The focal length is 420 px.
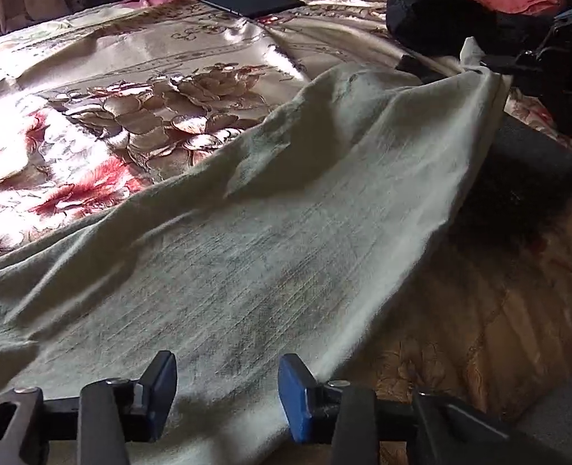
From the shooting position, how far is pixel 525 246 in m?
0.29

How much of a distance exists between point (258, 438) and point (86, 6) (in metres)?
2.02

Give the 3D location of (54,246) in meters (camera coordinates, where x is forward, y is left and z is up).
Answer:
(0.202, 0.124, -0.006)

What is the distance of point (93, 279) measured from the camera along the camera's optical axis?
193 millimetres

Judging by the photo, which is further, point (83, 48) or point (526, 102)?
point (83, 48)

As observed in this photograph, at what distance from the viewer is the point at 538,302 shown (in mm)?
257

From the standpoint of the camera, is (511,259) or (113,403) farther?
(511,259)

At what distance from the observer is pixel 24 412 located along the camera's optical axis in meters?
0.07

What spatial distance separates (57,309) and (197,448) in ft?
0.33

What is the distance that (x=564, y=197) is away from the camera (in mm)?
328

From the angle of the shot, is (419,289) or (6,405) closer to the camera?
(6,405)

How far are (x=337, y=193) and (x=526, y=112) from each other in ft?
1.19

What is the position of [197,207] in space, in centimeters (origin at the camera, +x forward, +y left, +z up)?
(23.5, 5.0, 1.5)

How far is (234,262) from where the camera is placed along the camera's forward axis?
20.7cm

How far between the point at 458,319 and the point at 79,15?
3.788 feet

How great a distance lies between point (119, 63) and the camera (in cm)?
52.0

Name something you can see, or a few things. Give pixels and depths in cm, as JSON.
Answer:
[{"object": "folded black garment", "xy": [527, 167], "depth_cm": 31.3}, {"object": "floral bedspread", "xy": [10, 138], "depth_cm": 34.4}]

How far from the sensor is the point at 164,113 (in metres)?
0.38
